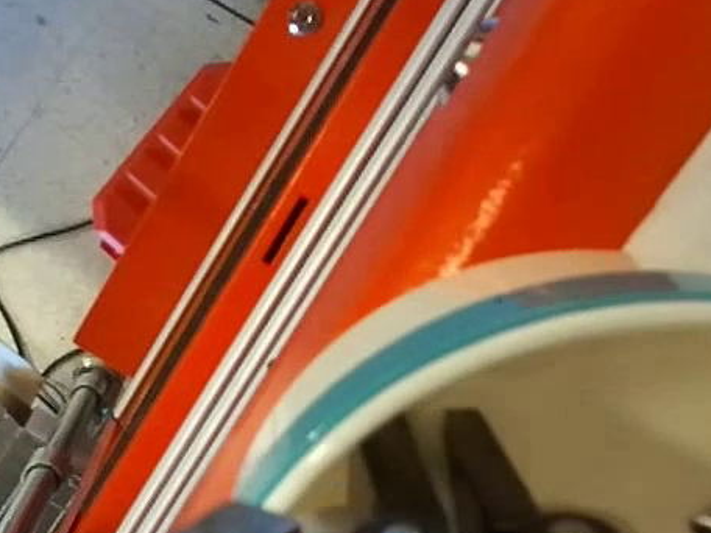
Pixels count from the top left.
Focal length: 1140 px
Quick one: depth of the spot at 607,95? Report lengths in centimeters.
19.8 centimeters.
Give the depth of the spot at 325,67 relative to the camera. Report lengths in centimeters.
Close to 68.7 centimeters.
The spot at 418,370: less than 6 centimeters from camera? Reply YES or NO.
NO
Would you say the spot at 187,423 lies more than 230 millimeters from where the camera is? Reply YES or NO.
YES
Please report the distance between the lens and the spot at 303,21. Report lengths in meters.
Estimated at 0.756 meters.
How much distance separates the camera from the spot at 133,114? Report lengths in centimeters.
That's 122.3 centimeters.
